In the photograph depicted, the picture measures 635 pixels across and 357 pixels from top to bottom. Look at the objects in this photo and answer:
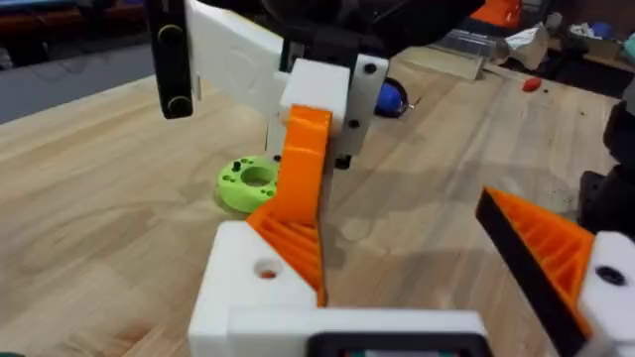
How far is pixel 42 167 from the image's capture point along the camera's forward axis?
0.436 metres

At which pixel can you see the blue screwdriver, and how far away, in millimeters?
[390, 96], 600 millimeters

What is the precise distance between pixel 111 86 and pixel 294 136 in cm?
157.1

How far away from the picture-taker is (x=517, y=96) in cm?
74.2

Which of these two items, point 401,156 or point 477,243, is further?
point 401,156

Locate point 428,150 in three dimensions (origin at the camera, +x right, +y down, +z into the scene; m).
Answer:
(0.171, -0.048, 0.545)

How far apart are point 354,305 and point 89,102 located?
514 millimetres

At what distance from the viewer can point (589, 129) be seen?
65.4 centimetres

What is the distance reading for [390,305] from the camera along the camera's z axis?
1.075ft

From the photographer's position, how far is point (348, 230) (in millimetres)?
398

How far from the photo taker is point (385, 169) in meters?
0.497

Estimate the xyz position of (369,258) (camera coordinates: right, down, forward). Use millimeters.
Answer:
(56, 78, 370)

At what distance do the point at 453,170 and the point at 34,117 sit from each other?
604 mm

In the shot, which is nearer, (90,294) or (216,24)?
(216,24)

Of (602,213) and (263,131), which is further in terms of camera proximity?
(263,131)

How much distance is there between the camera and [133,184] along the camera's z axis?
1.394ft

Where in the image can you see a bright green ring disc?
[248, 183]

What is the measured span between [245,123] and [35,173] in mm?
272

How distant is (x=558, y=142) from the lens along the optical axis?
1.975 ft
